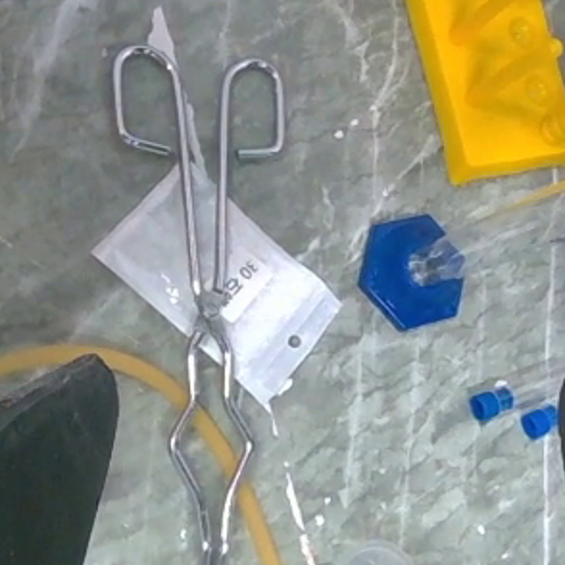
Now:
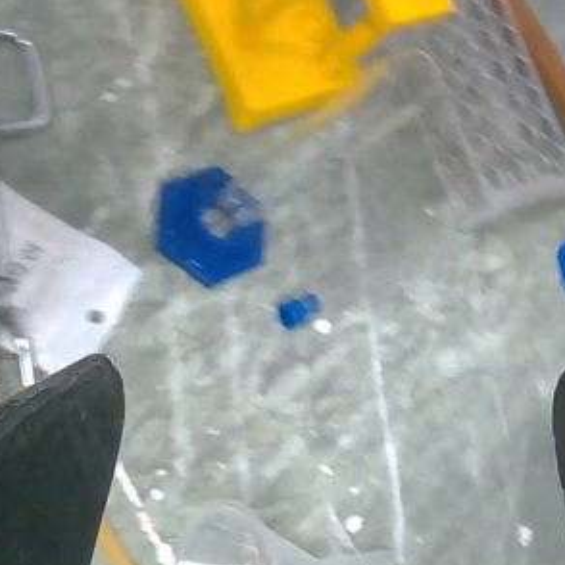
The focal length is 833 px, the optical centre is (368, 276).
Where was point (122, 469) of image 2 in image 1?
[291, 491]
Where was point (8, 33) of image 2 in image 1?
[260, 64]
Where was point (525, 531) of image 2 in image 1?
out of view
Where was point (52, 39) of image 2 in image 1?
[298, 74]
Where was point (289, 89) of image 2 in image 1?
[508, 149]
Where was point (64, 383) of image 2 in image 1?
on the gripper
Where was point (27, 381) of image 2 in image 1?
[224, 390]
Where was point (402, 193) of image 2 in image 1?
out of view
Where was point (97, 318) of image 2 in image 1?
[295, 342]
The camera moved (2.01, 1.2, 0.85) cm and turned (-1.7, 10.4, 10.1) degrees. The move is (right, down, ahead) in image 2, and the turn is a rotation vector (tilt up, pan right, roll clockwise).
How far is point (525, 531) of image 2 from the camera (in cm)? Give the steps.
Same point in image 1: out of view, so can't triangulate
Depth ≈ 44.4 cm
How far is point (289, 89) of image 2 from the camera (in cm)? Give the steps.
Same point in image 1: (508, 149)
Lens distortion: small
Without the rotation = (508, 149) rotated by (1.7, -10.4, -10.1) degrees = (330, 116)
Disparity in x = 330 - 289 = 41 px
Pixels from centre = 330 - 368 = -38 px
Depth = (focal length * move right - pixels from centre * move ahead) / disparity = (833 * 2.01 - (-38) * 0.85) / 41 = (1674.33 - (-32.3)) / 41 = 1706.63 / 41 = 41.6 cm
